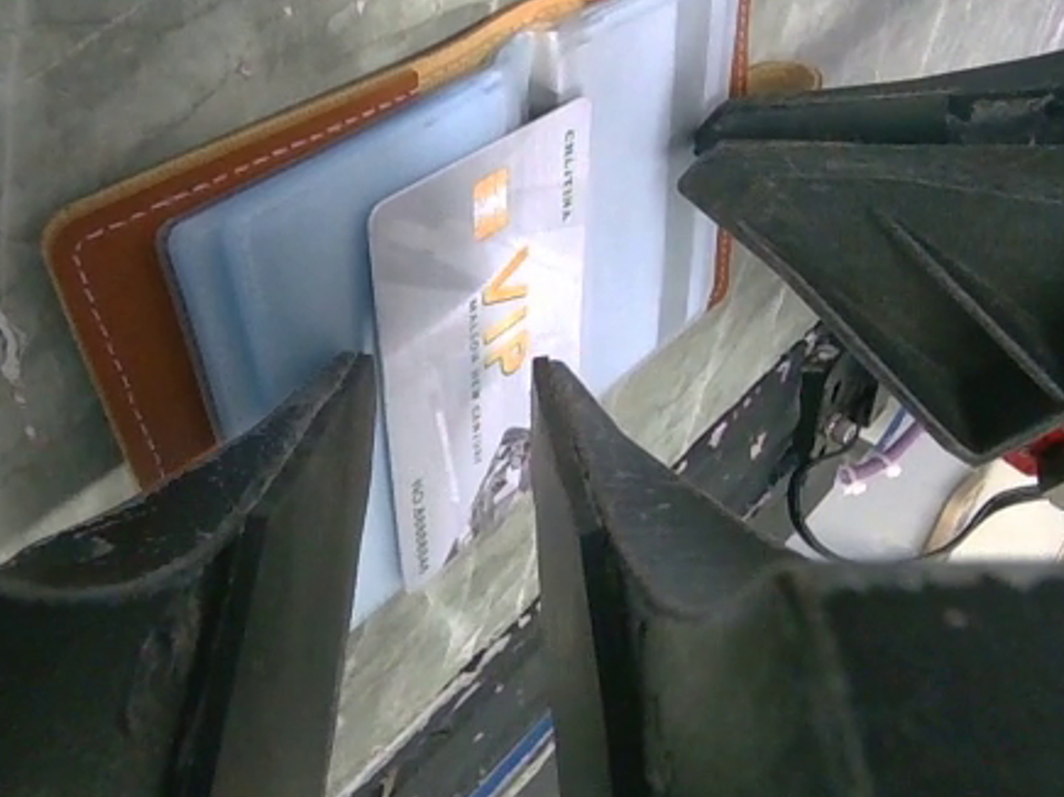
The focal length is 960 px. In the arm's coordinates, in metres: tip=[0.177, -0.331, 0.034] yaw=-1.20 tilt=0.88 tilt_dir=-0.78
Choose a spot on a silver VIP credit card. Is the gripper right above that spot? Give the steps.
Silver VIP credit card: pixel (480, 306)
Going straight down, the gripper lands at: (420, 339)
Gap right in the picture: about 0.014 m
Gap up in the picture: about -0.001 m
Picture right, in the arm's axes = (cos(yaw), sin(yaw)) = (cos(-1.20), sin(-1.20)) = (0.362, -0.932)
Picture up, in the arm's axes = (-sin(yaw), cos(yaw)) = (0.932, 0.362)
Move = gap right * picture right + gap up * picture up = 0.014 * (0.362, -0.932) + (-0.001) * (0.932, 0.362) = (0.004, -0.013) m
New position = tip + move = (0.177, -0.331) + (0.004, -0.013) = (0.181, -0.344) m
Length of the move = sqrt(0.004^2 + (-0.013)^2) = 0.014 m
Lined up (within 0.02 m)? 0.014 < 0.02, so yes
